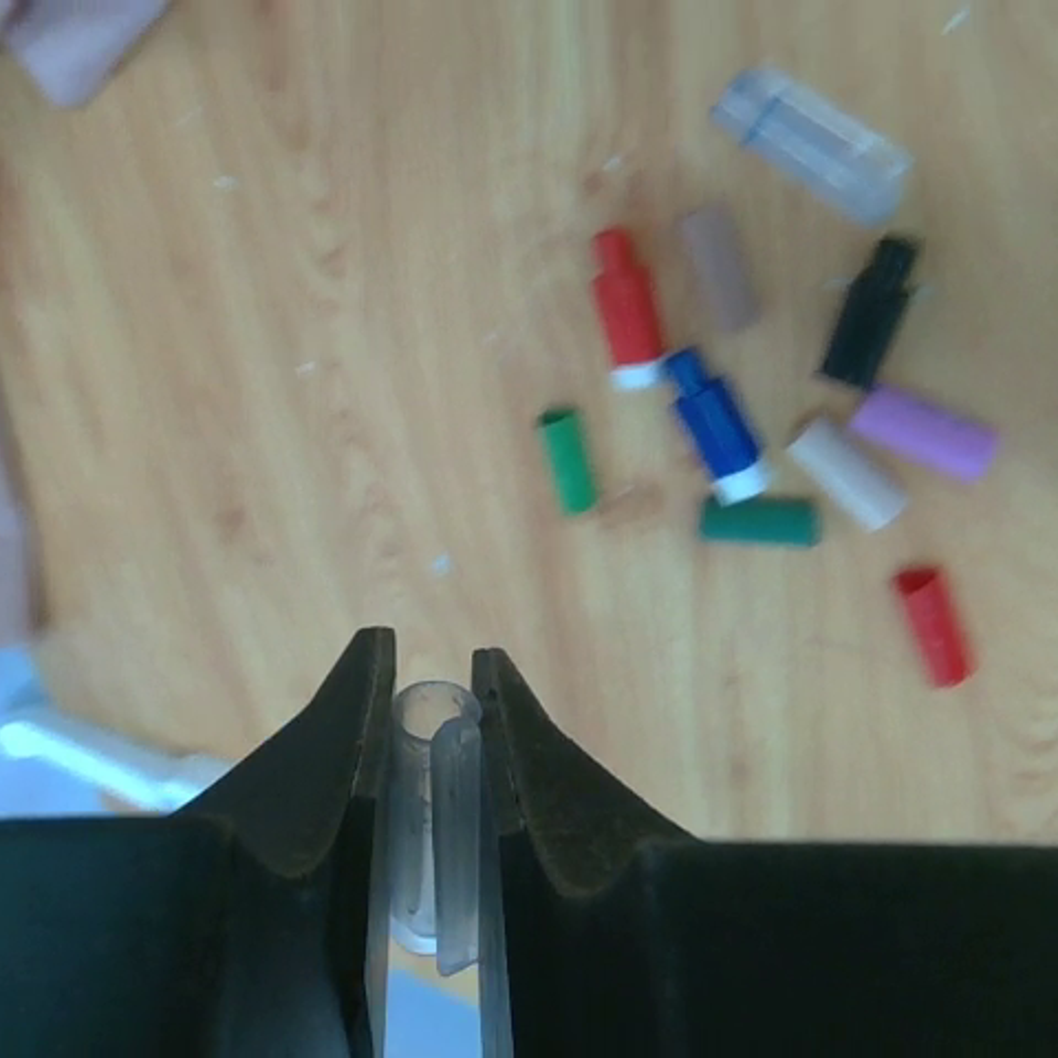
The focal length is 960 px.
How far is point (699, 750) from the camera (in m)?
0.32
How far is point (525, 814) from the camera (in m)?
0.08
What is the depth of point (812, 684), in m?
0.28
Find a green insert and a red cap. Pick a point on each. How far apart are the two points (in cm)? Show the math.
Green insert: pixel (770, 519), depth: about 25.1 cm
Red cap: pixel (920, 583), depth: about 23.8 cm
Difference in the image plane: about 3.7 cm
Depth difference = 25.1 - 23.8 = 1.3 cm
Straight-line distance = sqrt(difference in the image plane^2 + depth difference^2) = sqrt(3.7^2 + 1.3^2) = 3.9 cm
